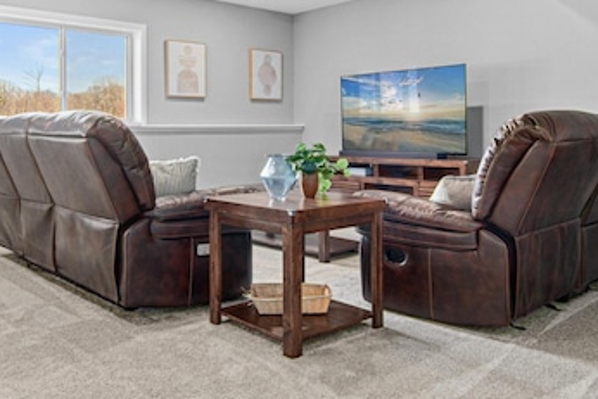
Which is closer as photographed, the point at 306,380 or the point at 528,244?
the point at 306,380

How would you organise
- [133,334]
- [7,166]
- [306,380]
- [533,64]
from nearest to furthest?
[306,380] → [133,334] → [7,166] → [533,64]

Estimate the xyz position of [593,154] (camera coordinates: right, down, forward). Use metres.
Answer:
(1.30, -0.21, 2.78)

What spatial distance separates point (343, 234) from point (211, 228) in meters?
2.45

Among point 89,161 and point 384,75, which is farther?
point 384,75

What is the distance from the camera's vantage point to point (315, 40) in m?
6.94

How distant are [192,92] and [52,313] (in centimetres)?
373

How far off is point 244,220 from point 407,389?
93cm

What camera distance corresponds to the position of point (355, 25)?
6499 mm

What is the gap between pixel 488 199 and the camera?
262 cm

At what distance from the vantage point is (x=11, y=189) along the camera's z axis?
12.3 ft

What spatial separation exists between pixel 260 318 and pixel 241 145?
4169 mm

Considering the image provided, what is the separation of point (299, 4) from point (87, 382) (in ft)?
17.5

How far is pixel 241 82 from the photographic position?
6.69m

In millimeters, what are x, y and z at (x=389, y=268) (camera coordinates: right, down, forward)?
(420, 317, 2935)

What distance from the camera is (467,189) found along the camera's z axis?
285cm

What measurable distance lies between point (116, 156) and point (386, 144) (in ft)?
12.0

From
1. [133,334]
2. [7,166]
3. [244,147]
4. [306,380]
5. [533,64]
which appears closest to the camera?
[306,380]

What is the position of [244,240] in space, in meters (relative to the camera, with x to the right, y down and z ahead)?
(-0.28, 0.21, 3.10)

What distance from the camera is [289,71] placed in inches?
283

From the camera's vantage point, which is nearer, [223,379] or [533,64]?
[223,379]

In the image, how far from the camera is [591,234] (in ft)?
11.1

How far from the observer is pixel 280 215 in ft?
7.90
